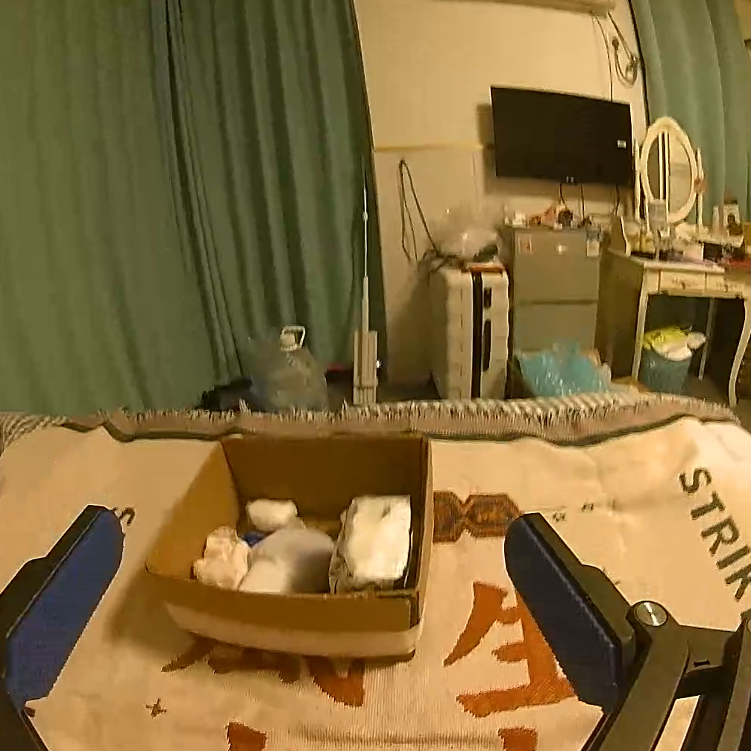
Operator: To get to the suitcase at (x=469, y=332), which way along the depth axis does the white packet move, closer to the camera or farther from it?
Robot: Farther.
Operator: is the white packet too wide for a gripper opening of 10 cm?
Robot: No.
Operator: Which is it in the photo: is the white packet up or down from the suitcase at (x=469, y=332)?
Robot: Down.
